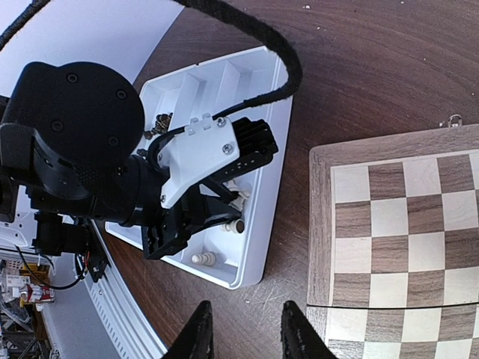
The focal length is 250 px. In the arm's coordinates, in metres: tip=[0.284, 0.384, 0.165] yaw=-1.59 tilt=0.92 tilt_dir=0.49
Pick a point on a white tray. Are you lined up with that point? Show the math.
White tray: pixel (210, 86)
Going straight down, the gripper lands at: (329, 285)
Offset right in the image ≈ -0.144 m
Offset up in the image ≈ 0.276 m
Image right, in the arm's axes = (cos(yaw), sin(yaw)) = (cos(-1.59), sin(-1.59)) = (-0.019, -1.000)
Image up, in the arm's axes = (-sin(yaw), cos(yaw)) = (1.000, -0.019)
Move = offset right · image right + offset up · image up = -0.144 · (-0.019, -1.000) + 0.276 · (1.000, -0.019) = (0.279, 0.139) m
New position = tip + move = (0.284, 0.384) + (0.279, 0.139) = (0.563, 0.523) m
Distance to move = √(0.279² + 0.139²) = 0.312 m
Lined up (within 0.02 m)? 0.312 ≥ 0.02, so no
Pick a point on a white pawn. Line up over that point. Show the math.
White pawn: pixel (206, 258)
Going straight down, the gripper lands at: (329, 285)
Offset right in the image ≈ -0.141 m
Offset up in the image ≈ 0.030 m
Image right, in the arm's axes = (cos(yaw), sin(yaw)) = (cos(-1.59), sin(-1.59)) = (-0.019, -1.000)
Image up, in the arm's axes = (-sin(yaw), cos(yaw)) = (1.000, -0.019)
Move = offset right · image right + offset up · image up = -0.141 · (-0.019, -1.000) + 0.030 · (1.000, -0.019) = (0.033, 0.140) m
New position = tip + move = (0.284, 0.384) + (0.033, 0.140) = (0.317, 0.524) m
Distance to move = √(0.033² + 0.140²) = 0.144 m
Already lined up (within 0.02 m)? 0.144 ≥ 0.02, so no
